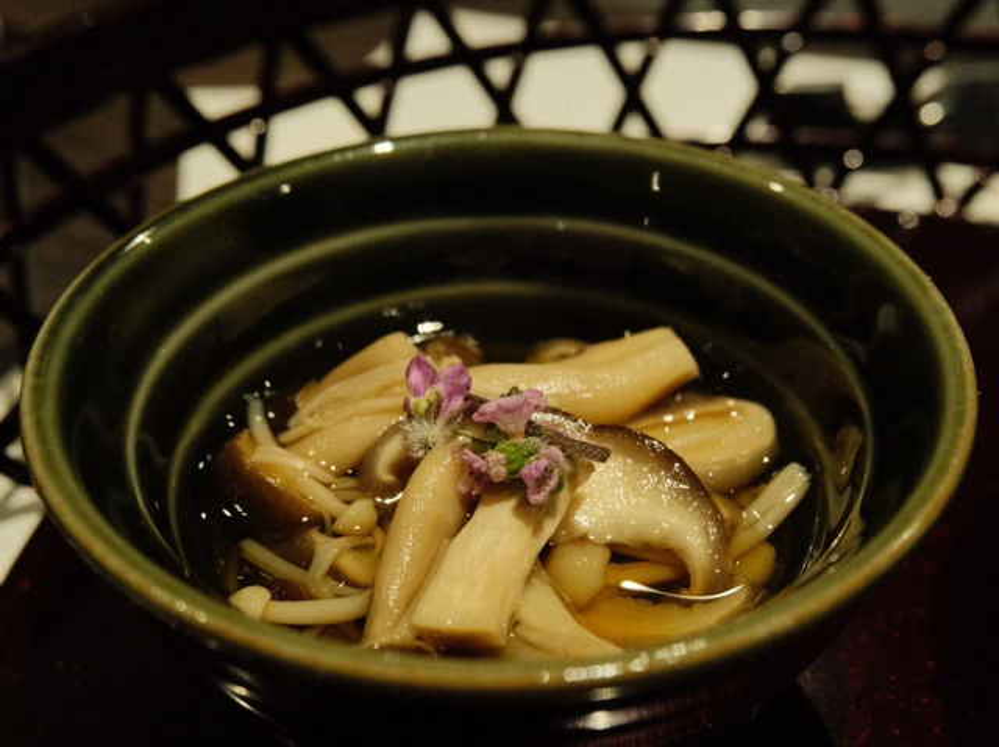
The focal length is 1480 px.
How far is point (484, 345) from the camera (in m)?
0.279
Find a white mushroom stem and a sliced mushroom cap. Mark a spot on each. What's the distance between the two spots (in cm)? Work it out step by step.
White mushroom stem: pixel (300, 608), depth ≈ 22.1 cm
Sliced mushroom cap: pixel (650, 506), depth ≈ 22.7 cm
Gap in the image plane ≈ 5.5 cm
Depth gap = 22.7 − 22.1 = 0.6 cm
Total distance = √(gap in the image plane² + depth gap²) = √(5.5² + 0.6²) = 5.5 cm
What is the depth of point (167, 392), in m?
0.243
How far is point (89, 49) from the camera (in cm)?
27.4
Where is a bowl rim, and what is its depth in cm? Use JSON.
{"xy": [504, 672], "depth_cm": 17.5}
